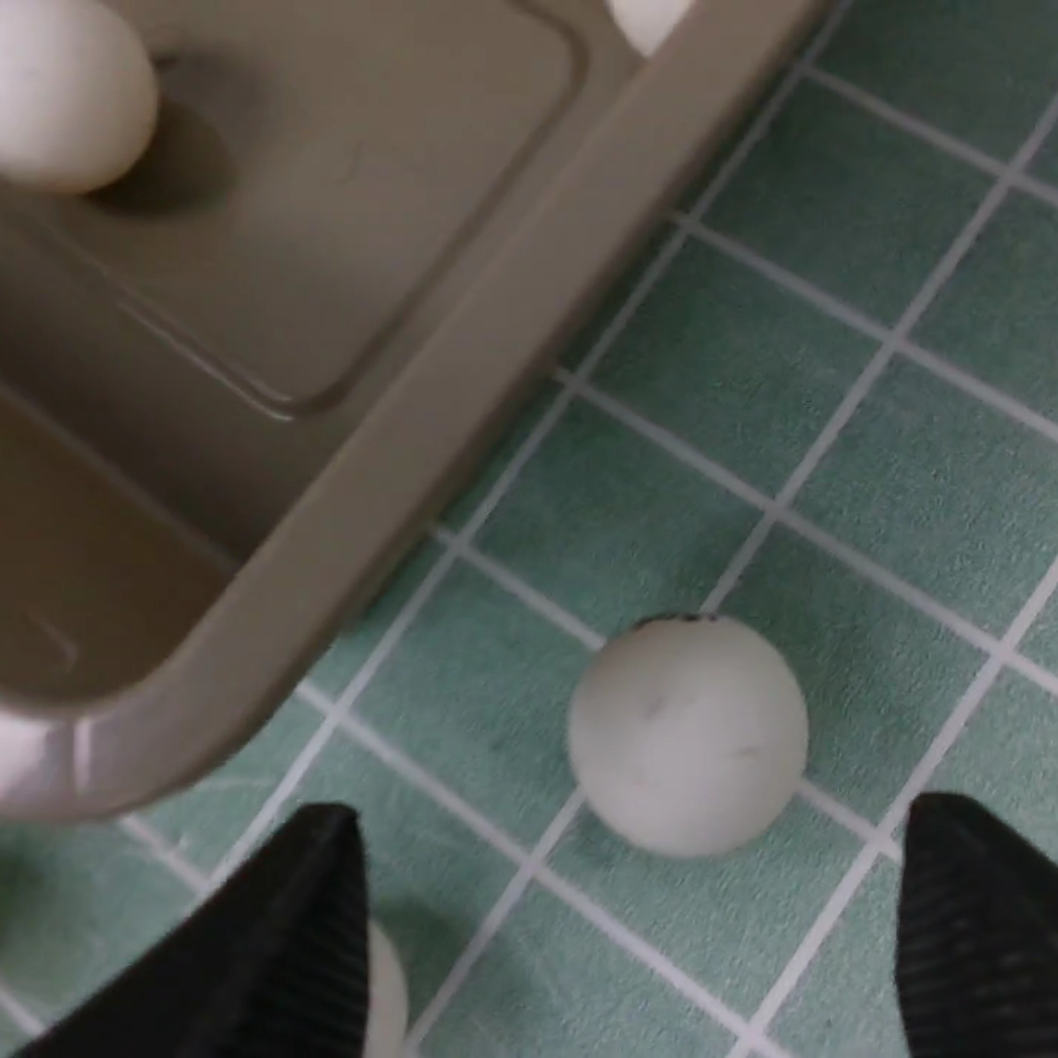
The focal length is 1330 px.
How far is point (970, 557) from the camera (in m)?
0.242
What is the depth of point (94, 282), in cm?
28.6
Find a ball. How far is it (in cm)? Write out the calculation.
Pixel: (689, 722)
Opposite edges: (688, 617), (688, 857)
Size in the image = 857 - 617 = 240 px
Actual size: about 3.9 cm
Depth = focal length * actual size / size in the image = 1330 * 3.9 / 240 = 21.6 cm
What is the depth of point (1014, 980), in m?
0.090
